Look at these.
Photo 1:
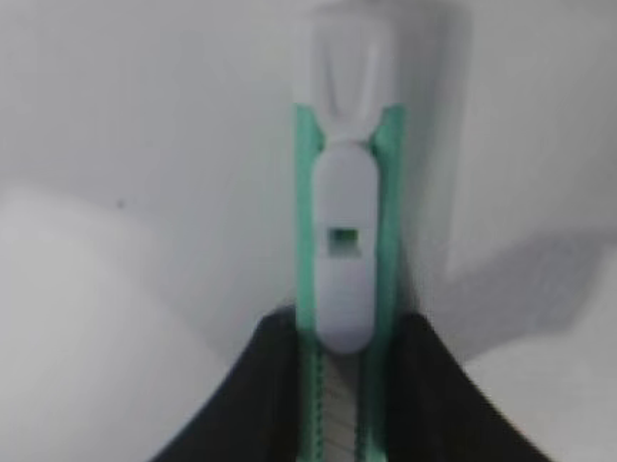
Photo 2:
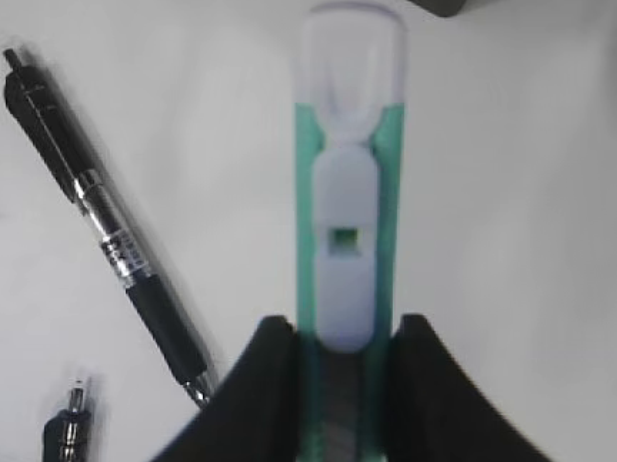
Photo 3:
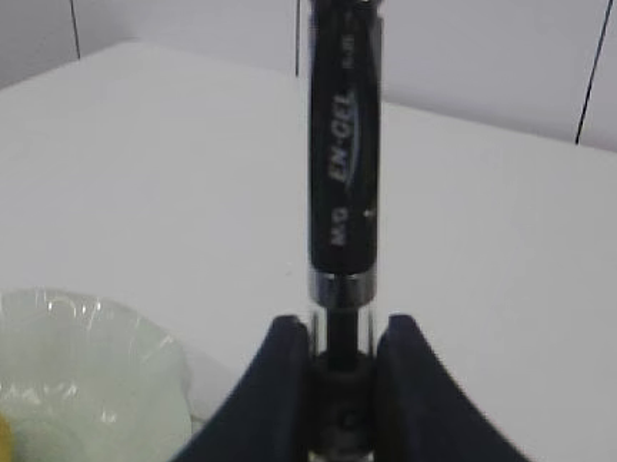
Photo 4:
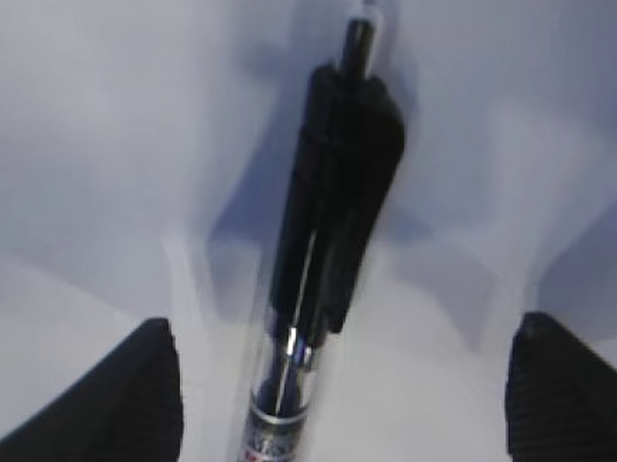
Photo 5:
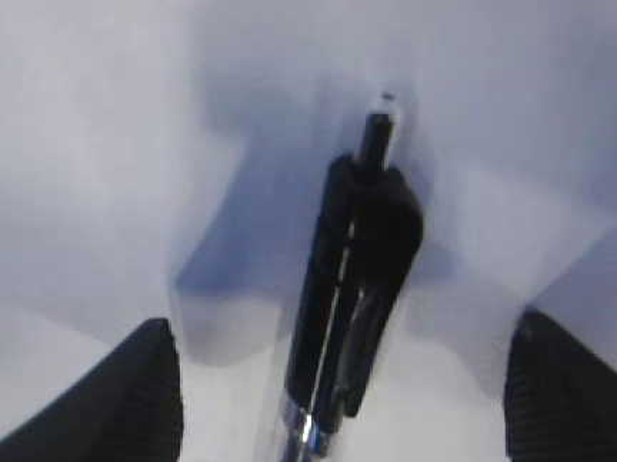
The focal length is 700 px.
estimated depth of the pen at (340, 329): 11.3 cm.
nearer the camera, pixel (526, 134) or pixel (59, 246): Pixel (526, 134).
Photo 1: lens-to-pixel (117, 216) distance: 11.6 cm.
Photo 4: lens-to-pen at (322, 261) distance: 11.5 cm.
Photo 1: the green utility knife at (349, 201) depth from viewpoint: 10.0 cm.
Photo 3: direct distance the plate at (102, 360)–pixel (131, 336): 2.6 cm.
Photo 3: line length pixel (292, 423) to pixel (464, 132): 82.8 cm.
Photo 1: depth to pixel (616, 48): 10.0 cm.
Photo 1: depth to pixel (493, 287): 11.8 cm.
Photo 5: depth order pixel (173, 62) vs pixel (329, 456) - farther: Pixel (329, 456).
